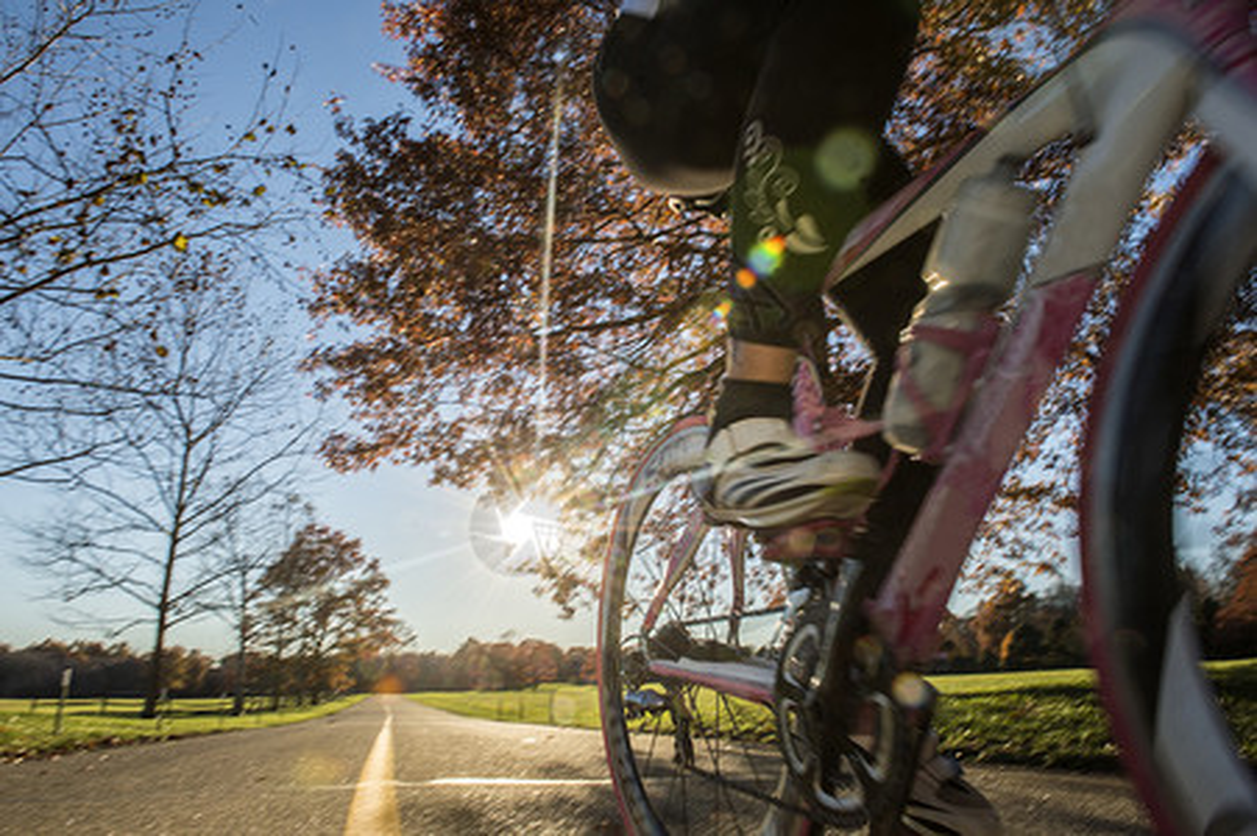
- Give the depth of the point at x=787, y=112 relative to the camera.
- Looking through the camera, the point at x=787, y=112 is about 73.1 cm away.
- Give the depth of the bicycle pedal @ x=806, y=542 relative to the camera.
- Looking through the camera, the bicycle pedal @ x=806, y=542 is about 70.4 cm away.
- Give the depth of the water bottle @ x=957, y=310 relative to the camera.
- Looking through the camera, the water bottle @ x=957, y=310 is about 58.6 cm away.
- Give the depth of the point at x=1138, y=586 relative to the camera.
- Looking through the camera, the point at x=1138, y=586 is about 43.4 cm away.
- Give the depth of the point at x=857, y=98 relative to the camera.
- Looking through the camera, the point at x=857, y=98 is about 74.0 cm away.
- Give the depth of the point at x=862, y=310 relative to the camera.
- Looking through the camera, the point at x=862, y=310 is about 86.6 cm away.
